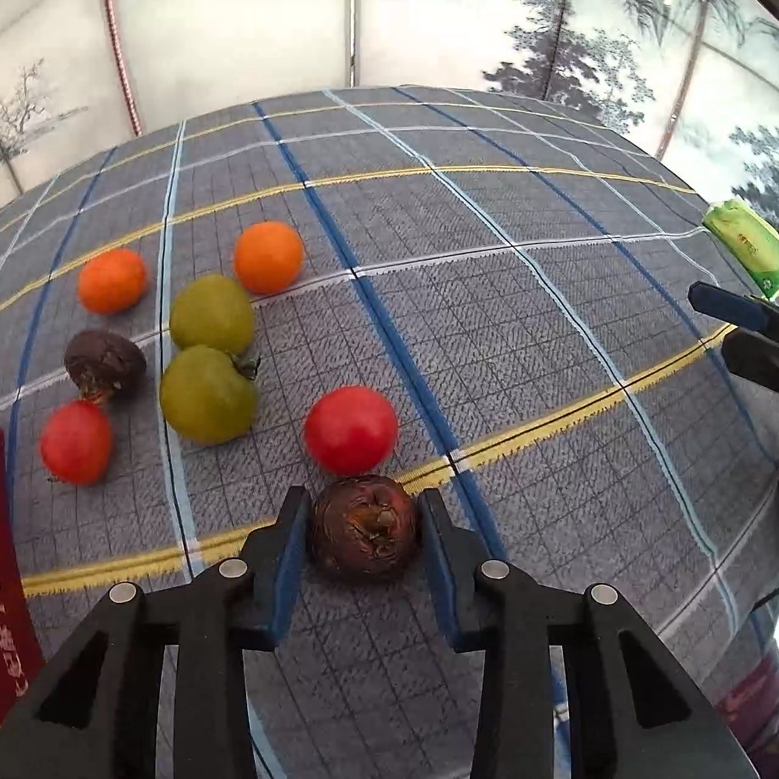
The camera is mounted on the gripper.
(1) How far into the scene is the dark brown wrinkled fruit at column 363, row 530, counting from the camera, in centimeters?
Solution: 10.3 cm
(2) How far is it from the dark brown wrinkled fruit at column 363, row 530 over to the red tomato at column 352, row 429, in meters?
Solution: 0.030 m
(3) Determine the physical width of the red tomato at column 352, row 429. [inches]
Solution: 1.2 in
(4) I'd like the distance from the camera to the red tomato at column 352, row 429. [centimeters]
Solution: 11.4 cm
